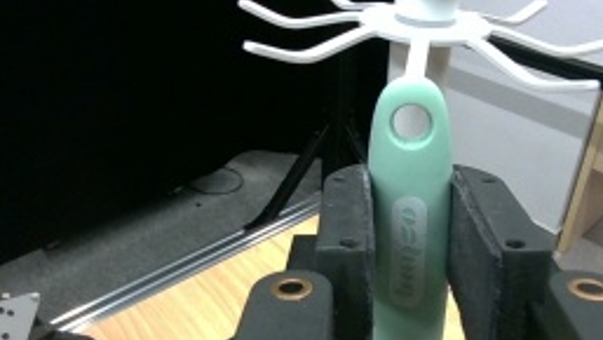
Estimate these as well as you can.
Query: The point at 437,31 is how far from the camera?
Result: Its depth is about 0.15m.
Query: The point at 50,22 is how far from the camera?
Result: Its depth is about 1.29m.
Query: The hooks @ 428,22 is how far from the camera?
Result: Its depth is about 0.15m.
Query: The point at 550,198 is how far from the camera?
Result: Its depth is about 1.50m.
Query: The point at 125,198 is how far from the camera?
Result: Its depth is about 1.64m.
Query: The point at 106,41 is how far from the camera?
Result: Its depth is about 1.40m.
